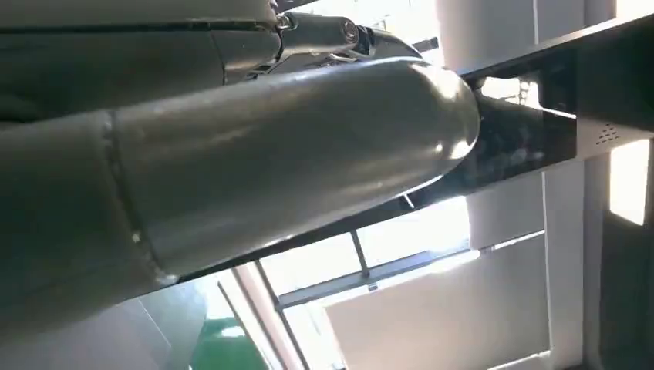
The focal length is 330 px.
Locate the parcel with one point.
can't see any parcel
Find a dark beam and give the pixel.
<533, 130>
